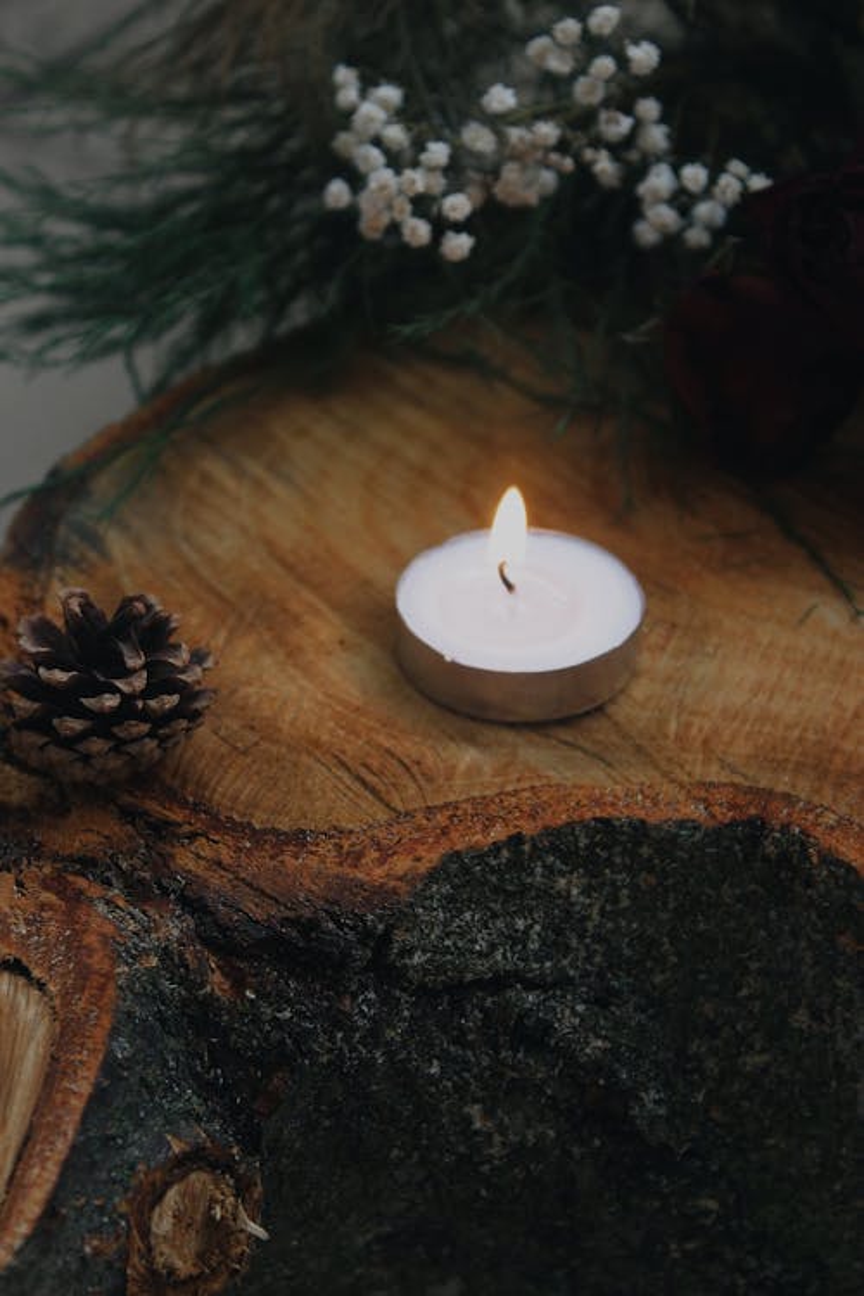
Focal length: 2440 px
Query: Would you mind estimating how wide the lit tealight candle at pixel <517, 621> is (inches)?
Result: Roughly 1.5 in.
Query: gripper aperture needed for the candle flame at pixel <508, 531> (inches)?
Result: Roughly 0.2 in.
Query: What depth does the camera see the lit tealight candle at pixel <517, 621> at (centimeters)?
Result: Roughly 39.2 cm.
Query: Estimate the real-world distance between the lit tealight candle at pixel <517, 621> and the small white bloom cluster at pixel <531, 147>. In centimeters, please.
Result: Roughly 9.2 cm.
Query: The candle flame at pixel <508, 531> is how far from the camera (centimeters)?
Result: Roughly 39.5 cm.
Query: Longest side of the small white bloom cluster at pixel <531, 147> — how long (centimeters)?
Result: Roughly 7.5 cm.
